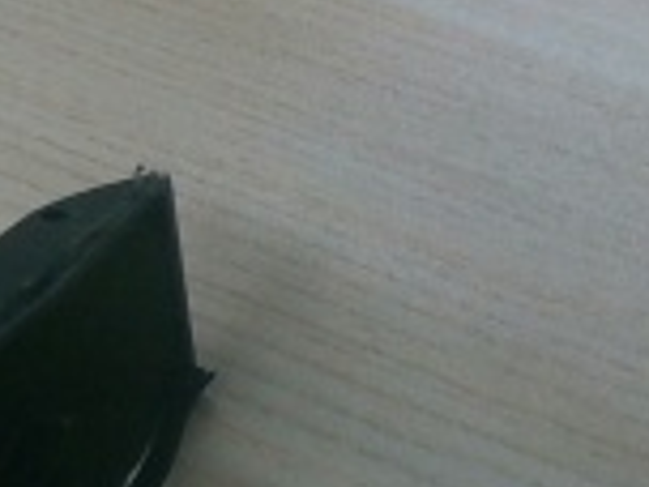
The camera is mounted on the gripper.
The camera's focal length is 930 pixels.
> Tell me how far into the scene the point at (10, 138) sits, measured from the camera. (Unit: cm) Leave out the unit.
12.1
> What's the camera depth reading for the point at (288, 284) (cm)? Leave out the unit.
10.6
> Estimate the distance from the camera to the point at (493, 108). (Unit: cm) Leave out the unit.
10.8
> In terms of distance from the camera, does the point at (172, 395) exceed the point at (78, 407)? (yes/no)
yes
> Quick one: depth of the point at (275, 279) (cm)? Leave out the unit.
10.7
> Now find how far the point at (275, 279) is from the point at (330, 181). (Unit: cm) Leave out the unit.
1.3
